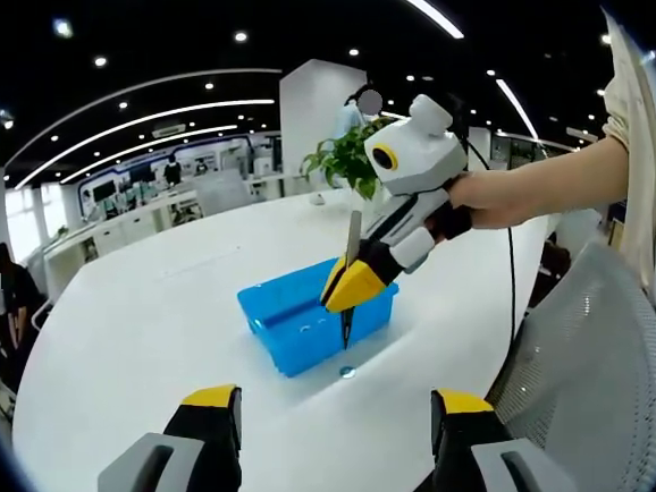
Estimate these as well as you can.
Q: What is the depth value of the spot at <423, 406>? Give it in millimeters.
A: 172
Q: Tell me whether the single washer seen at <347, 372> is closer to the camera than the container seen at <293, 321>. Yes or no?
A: Yes
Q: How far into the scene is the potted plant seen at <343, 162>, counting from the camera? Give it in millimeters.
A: 733
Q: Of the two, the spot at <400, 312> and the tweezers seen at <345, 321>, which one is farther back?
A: spot at <400, 312>
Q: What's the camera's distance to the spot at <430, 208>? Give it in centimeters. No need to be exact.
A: 17
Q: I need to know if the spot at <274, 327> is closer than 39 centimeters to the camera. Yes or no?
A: Yes
